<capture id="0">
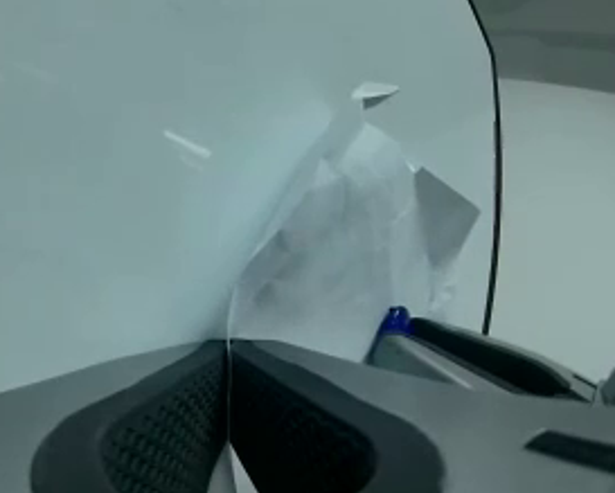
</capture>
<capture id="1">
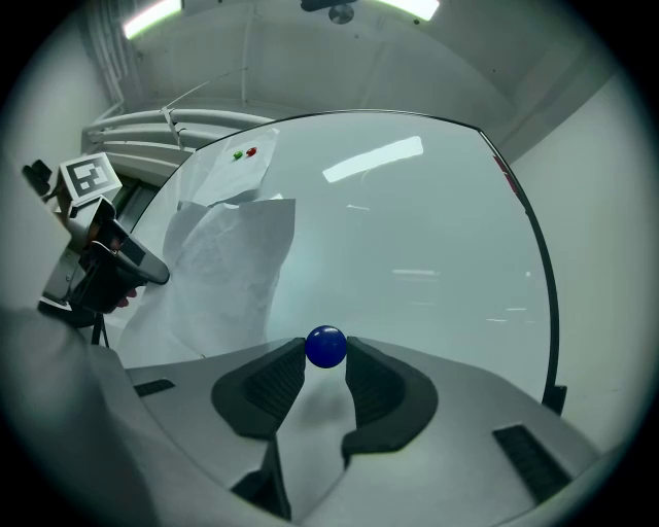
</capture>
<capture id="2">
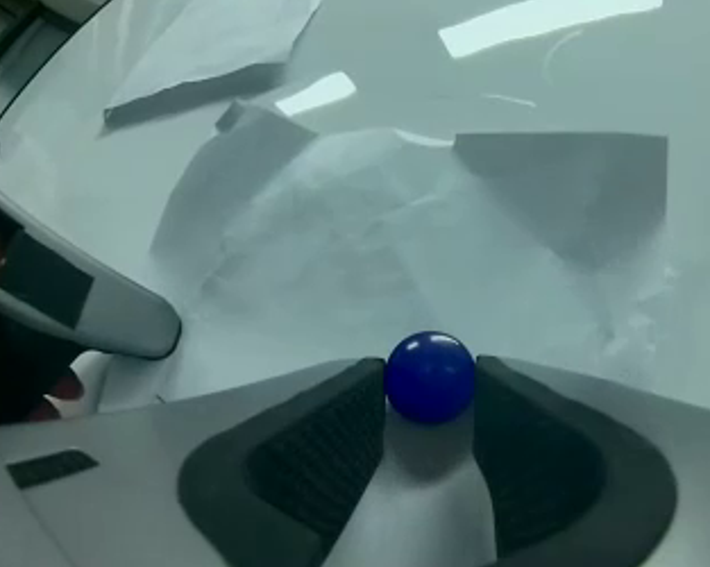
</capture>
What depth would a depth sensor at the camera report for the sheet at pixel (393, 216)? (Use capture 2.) about 134 mm
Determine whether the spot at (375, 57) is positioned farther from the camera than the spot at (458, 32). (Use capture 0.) no
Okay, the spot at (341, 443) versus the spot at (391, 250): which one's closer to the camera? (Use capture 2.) the spot at (341, 443)
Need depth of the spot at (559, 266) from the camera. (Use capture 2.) about 107 mm
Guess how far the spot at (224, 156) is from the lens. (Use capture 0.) about 103 mm
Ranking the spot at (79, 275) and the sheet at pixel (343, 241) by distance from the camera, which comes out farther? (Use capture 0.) the sheet at pixel (343, 241)
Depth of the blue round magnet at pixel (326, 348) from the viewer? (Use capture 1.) about 94 mm
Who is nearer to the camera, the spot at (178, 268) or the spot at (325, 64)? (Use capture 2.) the spot at (178, 268)
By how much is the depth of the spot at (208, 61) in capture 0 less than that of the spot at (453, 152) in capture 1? 113 mm
